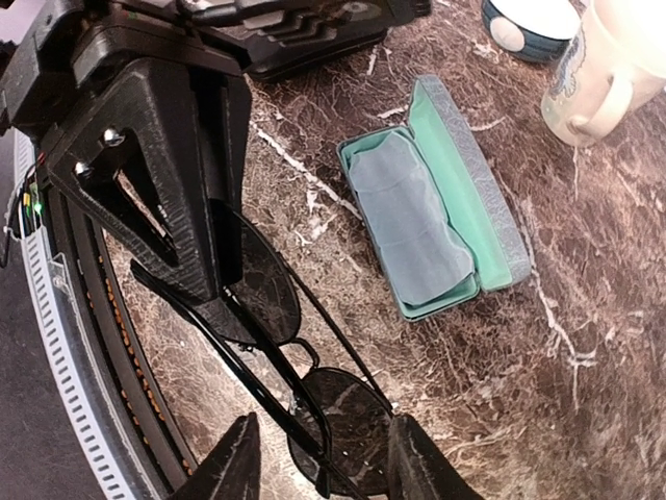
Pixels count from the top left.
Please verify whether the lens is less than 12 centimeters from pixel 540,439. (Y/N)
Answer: N
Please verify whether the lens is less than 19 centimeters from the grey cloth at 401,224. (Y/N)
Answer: N
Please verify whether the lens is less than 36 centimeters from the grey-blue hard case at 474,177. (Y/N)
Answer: Y
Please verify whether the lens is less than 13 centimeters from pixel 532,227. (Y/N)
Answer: N
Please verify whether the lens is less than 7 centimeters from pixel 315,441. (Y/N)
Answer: N
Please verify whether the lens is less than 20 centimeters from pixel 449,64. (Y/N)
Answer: N
